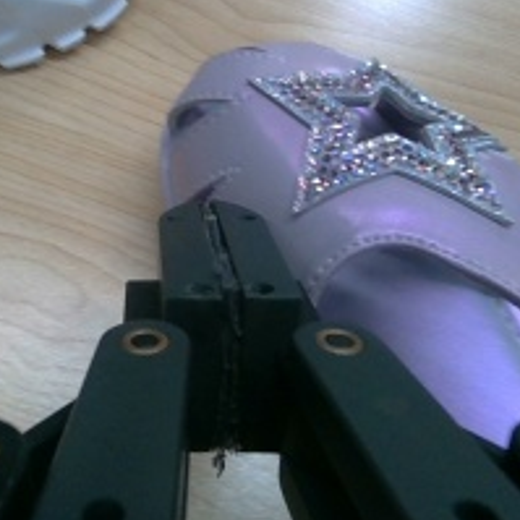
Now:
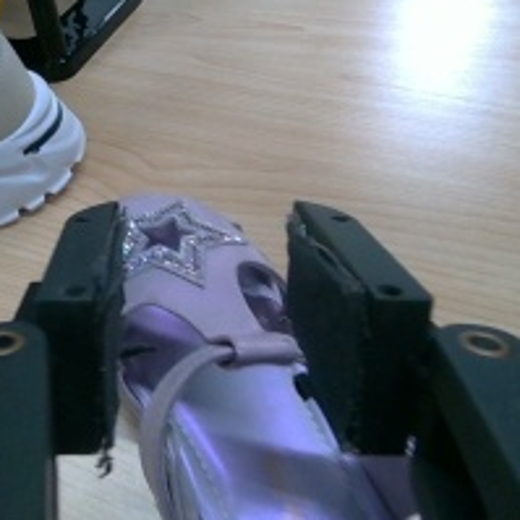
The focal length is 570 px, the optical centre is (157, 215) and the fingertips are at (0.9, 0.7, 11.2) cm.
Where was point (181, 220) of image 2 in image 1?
[405, 96]
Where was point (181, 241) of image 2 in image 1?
[428, 133]
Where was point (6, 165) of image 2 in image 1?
out of view
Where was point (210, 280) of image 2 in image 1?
[512, 212]
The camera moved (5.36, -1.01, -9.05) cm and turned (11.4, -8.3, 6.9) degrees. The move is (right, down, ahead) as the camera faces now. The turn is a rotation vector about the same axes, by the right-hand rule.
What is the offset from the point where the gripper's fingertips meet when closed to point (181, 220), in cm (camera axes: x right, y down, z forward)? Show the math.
In image 1: (405, 96)
Lens distortion: small
Corrected for the turn = (405, 96) rotated by (-11.4, 8.3, -6.9) degrees = (491, 171)
Parallax in x = 491 - 181 = 310 px
Pixels from centre = 491 - 157 = 334 px
Depth = (focal length * move right - pixels from centre * move ahead) / parallax = (570 * 5.36 - 334 * (-9.05)) / 310 = (3055.2 - (-3022.7)) / 310 = 6077.9 / 310 = 19.6 cm
Right of the camera = (x - centre x) * depth / focal length = (181 - 157) * 19.6 / 570 = 0.8 cm
Down from the camera = (y - centre y) * depth / focal length = (220 - 215) * 19.6 / 570 = 0.2 cm
From the fingertips = (right, down, depth) - fingertips = (0.8, 0.2, 19.6) - (0.9, 0.7, 11.2) = (-0.1, -0.5, 8.4) cm
Would closing now pinch that exact spot? no
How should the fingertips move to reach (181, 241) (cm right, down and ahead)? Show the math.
In image 1: (428, 133)
Lens distortion: small
Corrected for the turn = (428, 133) rotated by (-11.4, 8.3, -6.9) degrees = (526, 206)
Parallax in x = 526 - 181 = 345 px
Pixels from centre = 526 - 157 = 369 px
Depth = (focal length * move right - pixels from centre * move ahead) / parallax = (570 * 5.36 - 369 * (-9.05)) / 345 = (3055.2 - (-3339.45)) / 345 = 6394.65 / 345 = 18.5 cm
Right of the camera = (x - centre x) * depth / focal length = (181 - 157) * 18.5 / 570 = 0.8 cm
Down from the camera = (y - centre y) * depth / focal length = (241 - 215) * 18.5 / 570 = 0.8 cm
From the fingertips = (right, down, depth) - fingertips = (0.8, 0.8, 18.5) - (0.9, 0.7, 11.2) = (-0.1, 0.1, 7.3) cm
Would closing now pinch that exact spot? no
